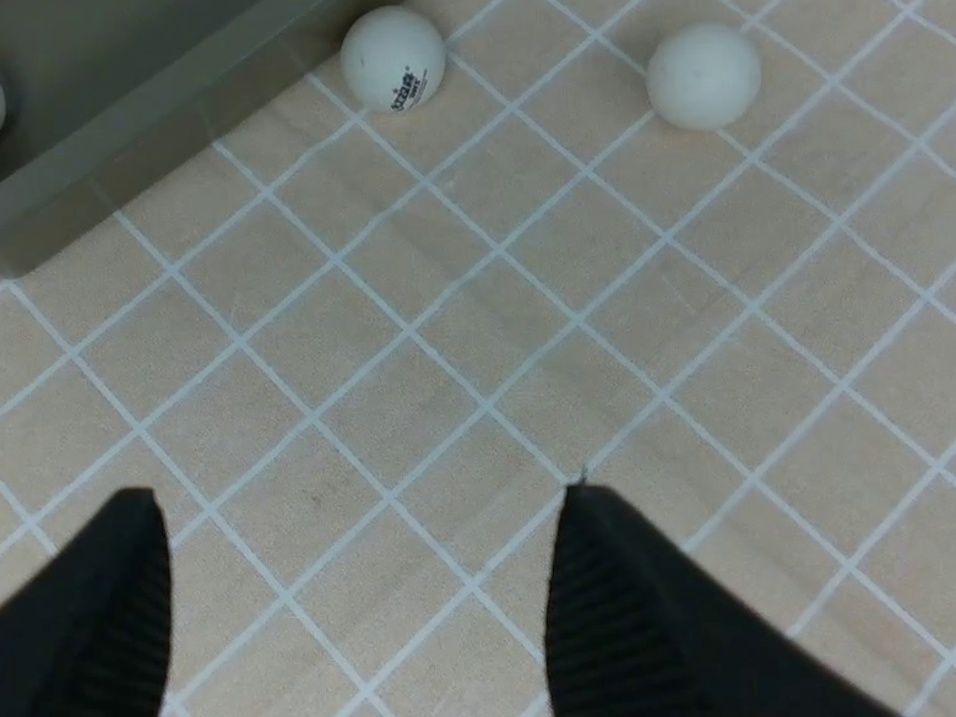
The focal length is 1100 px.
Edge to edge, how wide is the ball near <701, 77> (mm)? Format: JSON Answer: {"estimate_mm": 40}
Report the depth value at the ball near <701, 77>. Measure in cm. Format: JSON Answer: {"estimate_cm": 39.9}
